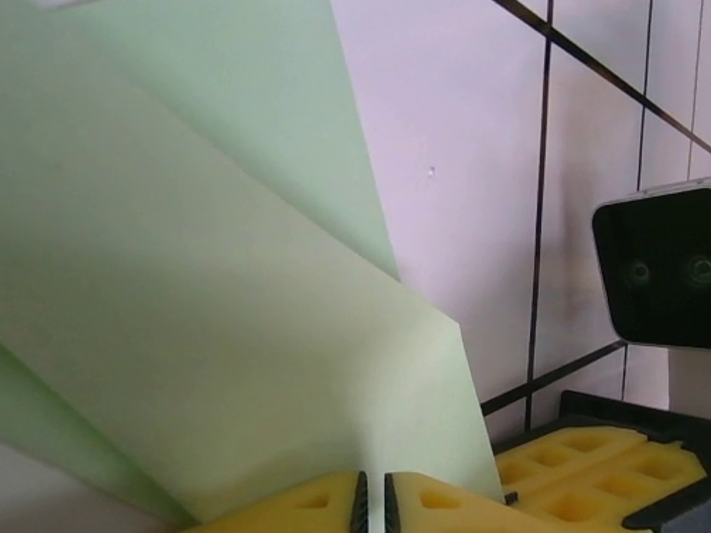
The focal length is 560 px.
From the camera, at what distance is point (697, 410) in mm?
162

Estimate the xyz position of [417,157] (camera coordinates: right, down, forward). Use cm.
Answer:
(1.2, -2.2, 11.2)

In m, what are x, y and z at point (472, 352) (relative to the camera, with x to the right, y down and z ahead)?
(0.028, 0.021, 0.134)

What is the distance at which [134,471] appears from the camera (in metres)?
0.070

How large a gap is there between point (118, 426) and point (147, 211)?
0.026 meters

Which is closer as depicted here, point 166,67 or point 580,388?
point 166,67

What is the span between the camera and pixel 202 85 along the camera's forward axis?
0.075 meters

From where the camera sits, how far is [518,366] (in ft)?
0.505

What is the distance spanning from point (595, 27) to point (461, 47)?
8.7 cm

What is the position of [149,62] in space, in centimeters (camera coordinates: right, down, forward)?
(-2.5, -2.4, 6.9)

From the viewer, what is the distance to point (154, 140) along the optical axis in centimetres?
6.9

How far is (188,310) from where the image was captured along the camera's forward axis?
73 mm

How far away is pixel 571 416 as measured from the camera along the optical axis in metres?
0.155

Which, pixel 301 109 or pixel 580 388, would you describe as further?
pixel 580 388

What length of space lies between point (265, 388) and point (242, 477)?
1.3 cm

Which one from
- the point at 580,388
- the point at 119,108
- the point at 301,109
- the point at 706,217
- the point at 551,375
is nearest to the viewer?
the point at 119,108

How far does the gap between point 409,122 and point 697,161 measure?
28.8 cm

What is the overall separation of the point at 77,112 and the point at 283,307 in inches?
1.45

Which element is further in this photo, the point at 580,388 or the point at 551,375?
the point at 580,388

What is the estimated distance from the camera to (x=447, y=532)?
2.70 inches

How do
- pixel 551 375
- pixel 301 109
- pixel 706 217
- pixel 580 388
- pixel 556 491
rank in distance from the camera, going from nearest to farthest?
pixel 301 109 → pixel 556 491 → pixel 706 217 → pixel 551 375 → pixel 580 388

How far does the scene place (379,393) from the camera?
96 mm
